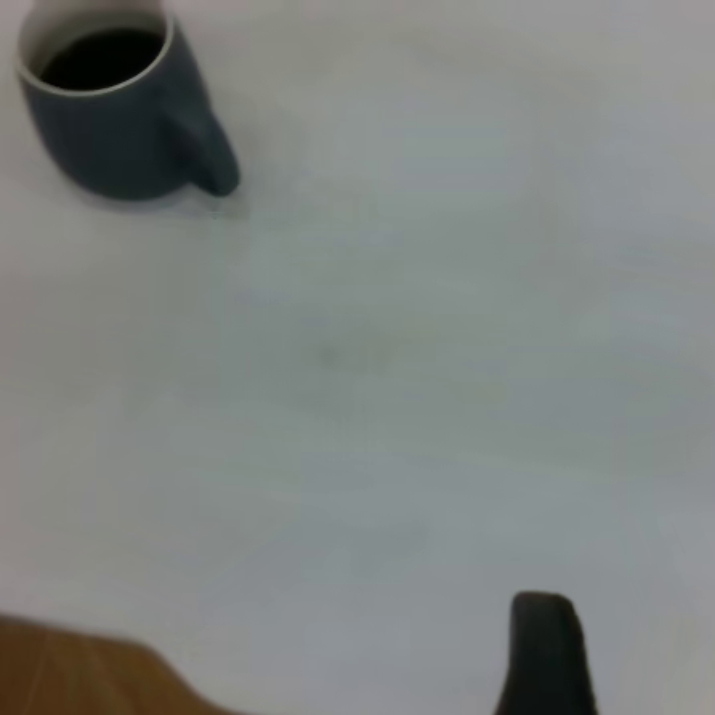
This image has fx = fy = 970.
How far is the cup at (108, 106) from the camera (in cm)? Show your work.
Physical span ≈ 9.2 cm
Opposite edges: (38, 136), (197, 70)
Span in the image = √((197 − 38)² + (136 − 70)²) = 172 px
Distance from the camera = focal length × physical span ÷ span in the image = 970 × 9.2 ÷ 172 = 51.9 cm
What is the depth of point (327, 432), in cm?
50.8
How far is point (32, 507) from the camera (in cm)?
49.3
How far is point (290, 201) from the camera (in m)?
0.564
